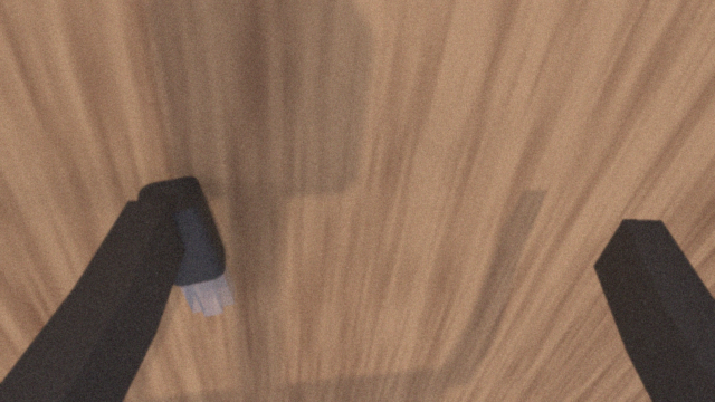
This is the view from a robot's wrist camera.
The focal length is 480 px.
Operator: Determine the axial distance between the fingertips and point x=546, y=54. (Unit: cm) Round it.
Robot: 4
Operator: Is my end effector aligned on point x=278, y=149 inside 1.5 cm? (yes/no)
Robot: No.
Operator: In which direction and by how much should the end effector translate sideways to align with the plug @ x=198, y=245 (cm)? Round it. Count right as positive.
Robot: -5
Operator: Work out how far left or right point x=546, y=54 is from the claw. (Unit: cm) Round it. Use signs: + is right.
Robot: +4
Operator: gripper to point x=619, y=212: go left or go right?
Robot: right
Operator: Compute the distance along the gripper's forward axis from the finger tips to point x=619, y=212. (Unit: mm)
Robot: 44
